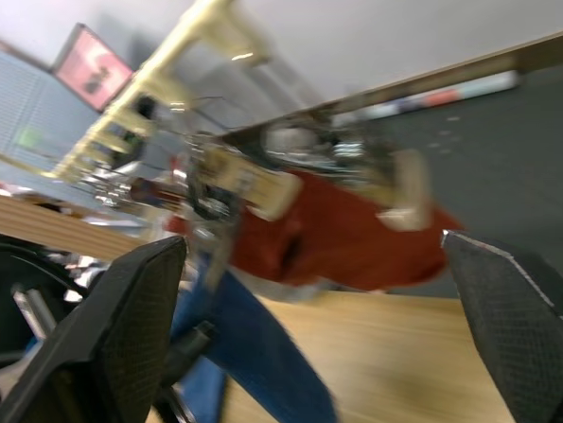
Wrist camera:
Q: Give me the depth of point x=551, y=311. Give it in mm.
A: 62 mm
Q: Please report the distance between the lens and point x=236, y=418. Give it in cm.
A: 40.6 cm
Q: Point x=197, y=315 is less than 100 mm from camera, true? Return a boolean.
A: false
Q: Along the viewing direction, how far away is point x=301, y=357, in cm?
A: 23.5 cm
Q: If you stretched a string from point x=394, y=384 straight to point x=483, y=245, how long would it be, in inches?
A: 10.3 in
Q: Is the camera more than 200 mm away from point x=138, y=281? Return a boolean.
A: false
